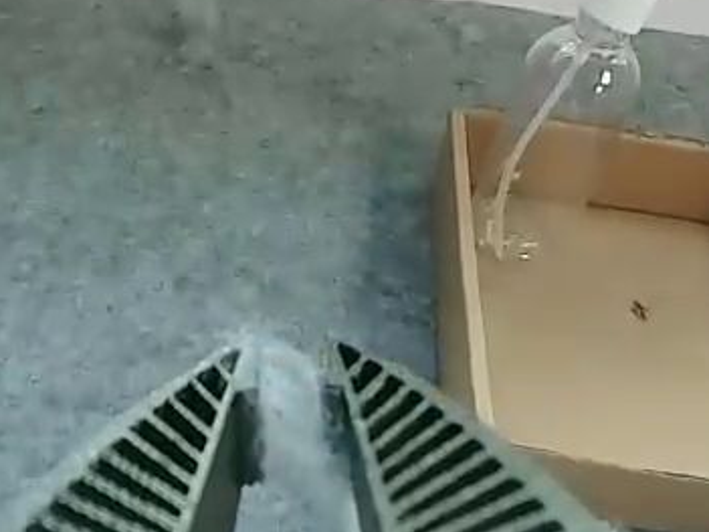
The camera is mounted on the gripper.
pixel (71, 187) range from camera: 13.9 in
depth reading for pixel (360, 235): 14.3 in
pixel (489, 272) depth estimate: 14.1 in
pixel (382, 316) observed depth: 13.3 in
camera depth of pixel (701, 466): 12.6 in
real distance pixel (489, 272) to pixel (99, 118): 6.9 in
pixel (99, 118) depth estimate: 15.0 in
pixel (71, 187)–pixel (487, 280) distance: 6.6 in
